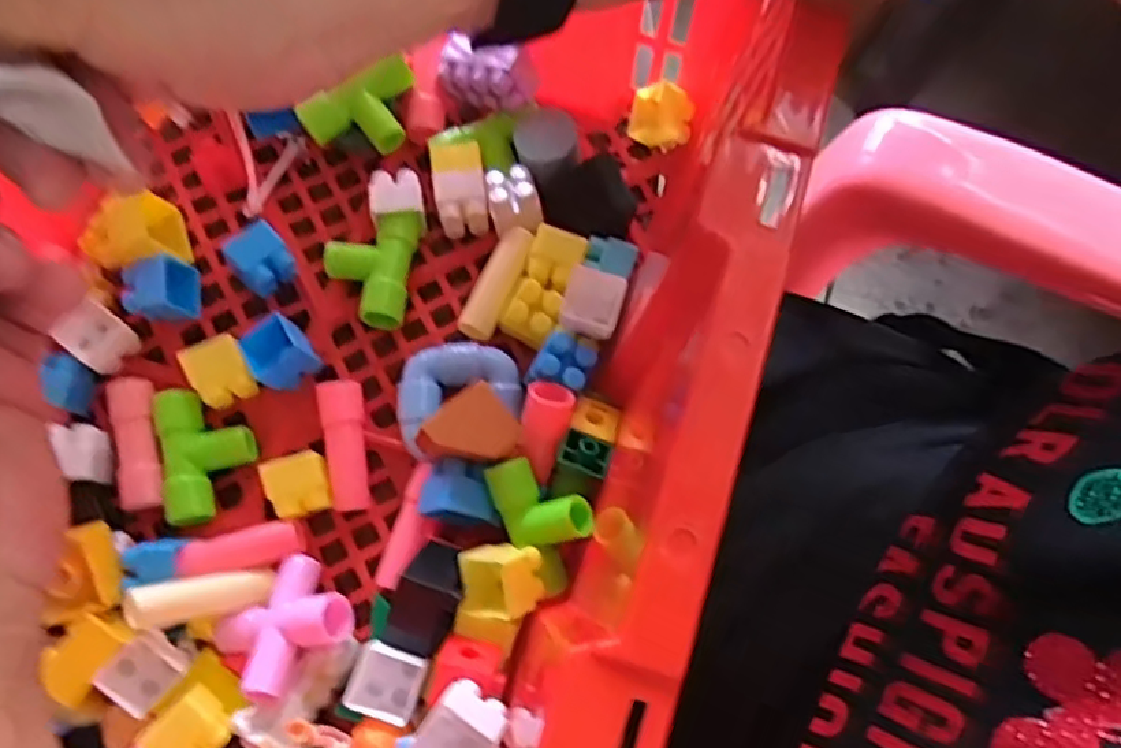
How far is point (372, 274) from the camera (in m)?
0.370
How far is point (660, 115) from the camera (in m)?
0.391
